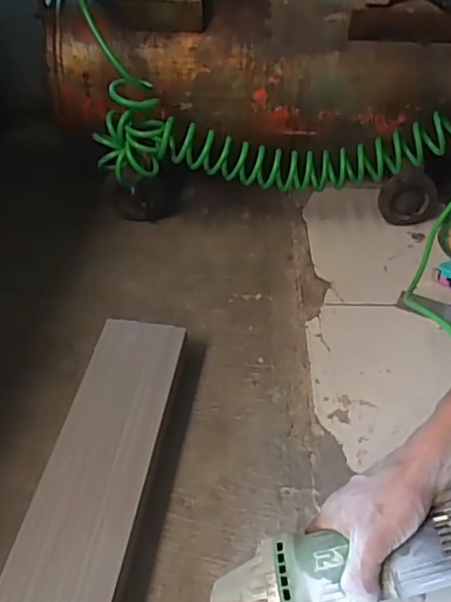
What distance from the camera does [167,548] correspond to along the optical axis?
562 millimetres

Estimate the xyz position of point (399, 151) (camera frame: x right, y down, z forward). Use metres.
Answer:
(0.248, -0.212, 0.778)

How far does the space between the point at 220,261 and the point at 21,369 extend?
315 millimetres

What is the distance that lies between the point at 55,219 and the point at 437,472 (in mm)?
744

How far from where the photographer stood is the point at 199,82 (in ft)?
2.518

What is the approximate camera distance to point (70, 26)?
2.540 feet

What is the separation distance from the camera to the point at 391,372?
69.9cm

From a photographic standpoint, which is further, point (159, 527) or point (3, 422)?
point (3, 422)

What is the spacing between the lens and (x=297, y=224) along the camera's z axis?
91.5cm

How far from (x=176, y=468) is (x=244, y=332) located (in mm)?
212

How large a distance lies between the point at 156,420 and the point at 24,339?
0.800ft

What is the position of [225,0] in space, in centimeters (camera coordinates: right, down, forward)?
(0.2, -41.1, 77.0)

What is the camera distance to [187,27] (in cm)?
76.1

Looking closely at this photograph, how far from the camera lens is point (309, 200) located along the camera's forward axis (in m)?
0.949

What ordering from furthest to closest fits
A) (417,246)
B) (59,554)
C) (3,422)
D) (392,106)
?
(417,246) > (392,106) > (3,422) > (59,554)

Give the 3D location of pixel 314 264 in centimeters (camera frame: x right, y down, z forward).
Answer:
(13.8, -5.5, 84.5)

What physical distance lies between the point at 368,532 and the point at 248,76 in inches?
23.28

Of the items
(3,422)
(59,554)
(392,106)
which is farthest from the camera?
(392,106)

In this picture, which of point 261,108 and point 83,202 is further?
point 83,202

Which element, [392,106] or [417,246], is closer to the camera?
[392,106]

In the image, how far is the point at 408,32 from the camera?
745mm

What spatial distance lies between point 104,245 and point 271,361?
336mm

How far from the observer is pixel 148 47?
762 millimetres
